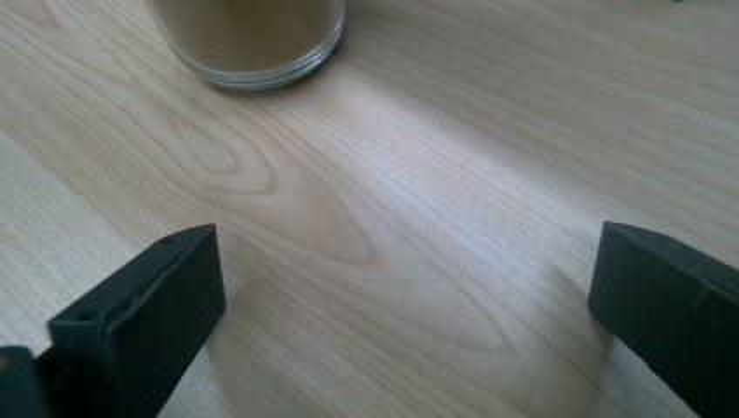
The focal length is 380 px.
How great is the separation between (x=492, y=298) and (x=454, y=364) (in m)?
0.020

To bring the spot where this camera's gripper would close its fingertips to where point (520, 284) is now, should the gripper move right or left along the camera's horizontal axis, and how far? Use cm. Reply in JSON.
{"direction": "right", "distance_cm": 3.1}

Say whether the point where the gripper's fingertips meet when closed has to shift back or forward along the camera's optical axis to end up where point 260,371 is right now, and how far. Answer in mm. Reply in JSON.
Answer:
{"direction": "back", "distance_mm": 24}

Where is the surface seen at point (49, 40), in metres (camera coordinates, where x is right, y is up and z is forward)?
(-0.117, 0.062, 0.139)

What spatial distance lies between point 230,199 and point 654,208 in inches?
4.89

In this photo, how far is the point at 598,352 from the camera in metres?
0.092

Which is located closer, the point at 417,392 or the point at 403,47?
the point at 417,392

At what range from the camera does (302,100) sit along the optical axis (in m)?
0.127

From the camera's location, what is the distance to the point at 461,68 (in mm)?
135

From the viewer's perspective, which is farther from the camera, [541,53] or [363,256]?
[541,53]

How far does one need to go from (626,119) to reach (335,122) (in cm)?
9.7

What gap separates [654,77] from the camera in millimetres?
135

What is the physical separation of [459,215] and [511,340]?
0.117ft

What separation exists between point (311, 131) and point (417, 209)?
4.3 centimetres

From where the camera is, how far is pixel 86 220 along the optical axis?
106 millimetres

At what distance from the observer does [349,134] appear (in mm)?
121

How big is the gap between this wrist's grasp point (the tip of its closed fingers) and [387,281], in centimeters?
1.8

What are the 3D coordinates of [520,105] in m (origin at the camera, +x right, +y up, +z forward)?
(0.051, 0.035, 0.128)

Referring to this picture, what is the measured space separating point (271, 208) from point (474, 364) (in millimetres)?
68

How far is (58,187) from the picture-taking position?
0.111 meters

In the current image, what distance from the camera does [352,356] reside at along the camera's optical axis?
0.091 meters

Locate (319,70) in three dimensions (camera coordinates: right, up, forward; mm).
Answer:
(-17, 49, 133)

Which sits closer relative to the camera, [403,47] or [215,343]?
[215,343]

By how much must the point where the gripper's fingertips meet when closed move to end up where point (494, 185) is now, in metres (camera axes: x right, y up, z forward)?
(0.029, 0.013, 0.001)

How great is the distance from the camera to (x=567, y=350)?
9.2 cm
